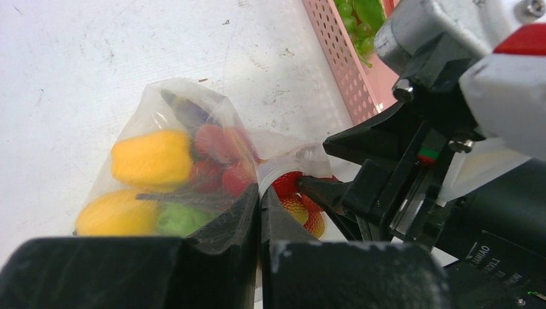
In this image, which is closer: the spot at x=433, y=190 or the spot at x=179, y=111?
the spot at x=433, y=190
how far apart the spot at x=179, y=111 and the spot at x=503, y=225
Just about 33.9 cm.
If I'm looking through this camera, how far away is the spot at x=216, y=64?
About 38.2 cm from the camera.
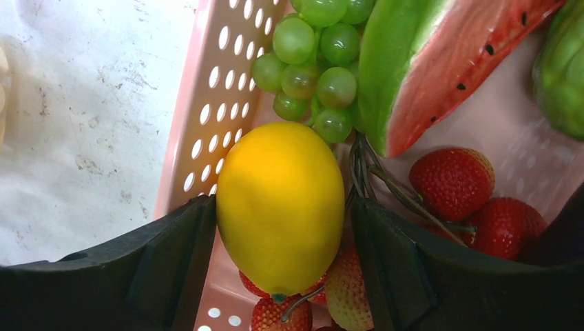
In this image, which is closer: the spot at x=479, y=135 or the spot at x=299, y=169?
the spot at x=299, y=169
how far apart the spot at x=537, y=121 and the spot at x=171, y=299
Just about 19.7 cm.
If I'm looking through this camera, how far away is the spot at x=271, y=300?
About 17.5 cm from the camera.
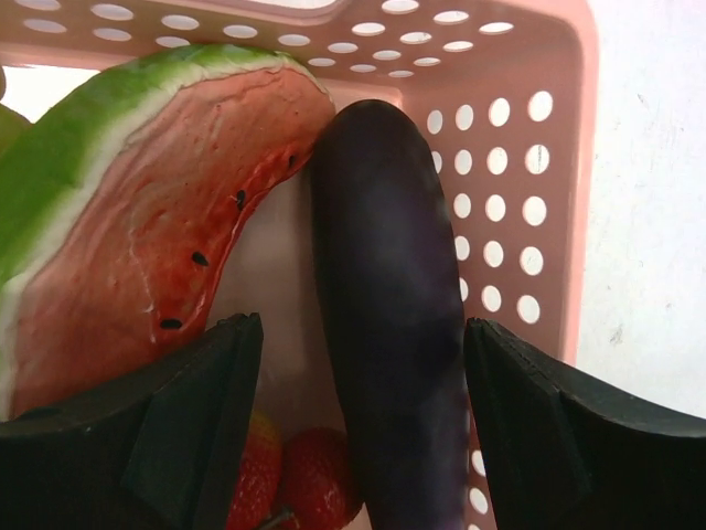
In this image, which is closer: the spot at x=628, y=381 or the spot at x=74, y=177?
the spot at x=74, y=177
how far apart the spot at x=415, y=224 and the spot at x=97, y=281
Just about 9.0 cm.
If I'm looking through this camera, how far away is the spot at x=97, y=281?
About 9.6 cm from the camera.
